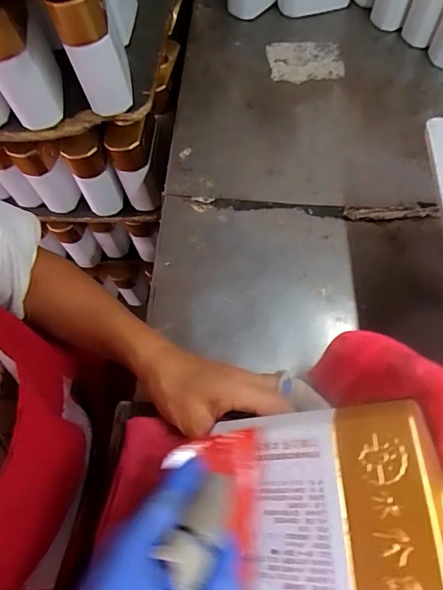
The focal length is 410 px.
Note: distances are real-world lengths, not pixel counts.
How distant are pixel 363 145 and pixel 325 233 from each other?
142 millimetres

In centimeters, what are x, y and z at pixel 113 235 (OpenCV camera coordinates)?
(-21.1, -11.6, 79.9)

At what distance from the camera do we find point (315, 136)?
537 millimetres

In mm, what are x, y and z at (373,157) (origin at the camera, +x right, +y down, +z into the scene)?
(190, -172, 513)

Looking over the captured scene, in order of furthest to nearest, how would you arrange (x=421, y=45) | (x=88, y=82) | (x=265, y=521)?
(x=421, y=45), (x=88, y=82), (x=265, y=521)

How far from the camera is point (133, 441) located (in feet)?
1.030

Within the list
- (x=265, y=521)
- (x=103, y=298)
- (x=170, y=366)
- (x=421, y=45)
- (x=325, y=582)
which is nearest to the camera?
(x=325, y=582)

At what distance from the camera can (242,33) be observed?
2.070 ft

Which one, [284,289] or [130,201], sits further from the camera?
[130,201]

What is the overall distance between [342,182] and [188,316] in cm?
25.5

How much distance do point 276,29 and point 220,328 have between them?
0.506 m

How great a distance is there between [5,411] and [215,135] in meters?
0.409

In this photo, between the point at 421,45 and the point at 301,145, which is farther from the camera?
the point at 421,45

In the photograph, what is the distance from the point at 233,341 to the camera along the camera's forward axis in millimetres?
399

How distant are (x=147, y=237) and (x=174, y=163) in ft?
0.938

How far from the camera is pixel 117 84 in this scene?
19.65 inches

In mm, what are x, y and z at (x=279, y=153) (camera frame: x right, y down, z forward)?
(74, -182, 526)

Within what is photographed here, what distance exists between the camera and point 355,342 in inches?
12.76

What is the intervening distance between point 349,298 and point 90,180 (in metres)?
0.422

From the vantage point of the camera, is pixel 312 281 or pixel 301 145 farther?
pixel 301 145

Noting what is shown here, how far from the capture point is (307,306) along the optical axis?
42.1 cm

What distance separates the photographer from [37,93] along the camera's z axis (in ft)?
1.666

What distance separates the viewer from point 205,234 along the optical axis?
0.468 metres
